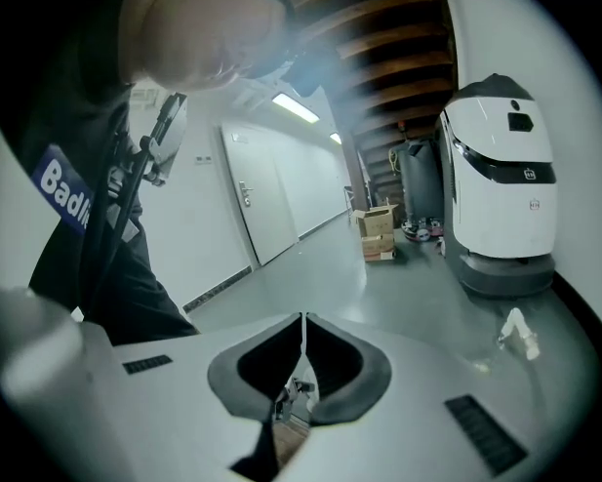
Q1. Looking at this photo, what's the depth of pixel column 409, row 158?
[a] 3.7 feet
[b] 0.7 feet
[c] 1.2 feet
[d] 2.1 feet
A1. a

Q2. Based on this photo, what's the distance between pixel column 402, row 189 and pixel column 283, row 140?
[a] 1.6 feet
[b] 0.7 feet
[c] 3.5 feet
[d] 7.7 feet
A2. d

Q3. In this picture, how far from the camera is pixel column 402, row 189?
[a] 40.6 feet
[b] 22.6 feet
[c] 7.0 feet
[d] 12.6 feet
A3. c

